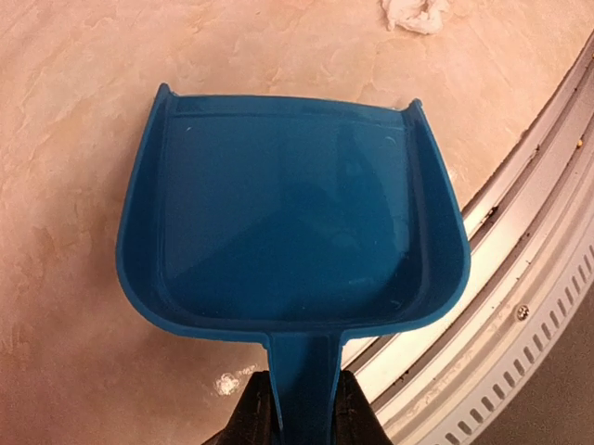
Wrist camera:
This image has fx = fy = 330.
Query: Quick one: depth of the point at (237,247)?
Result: 12.1 centimeters.
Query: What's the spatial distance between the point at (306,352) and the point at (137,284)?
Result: 5.5 centimeters.
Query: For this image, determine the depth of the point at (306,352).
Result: 7.9 centimeters.
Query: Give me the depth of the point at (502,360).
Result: 16.8 centimeters.
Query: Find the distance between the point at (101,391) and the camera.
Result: 14.4 centimeters.
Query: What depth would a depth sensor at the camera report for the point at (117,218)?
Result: 14.9 centimeters.
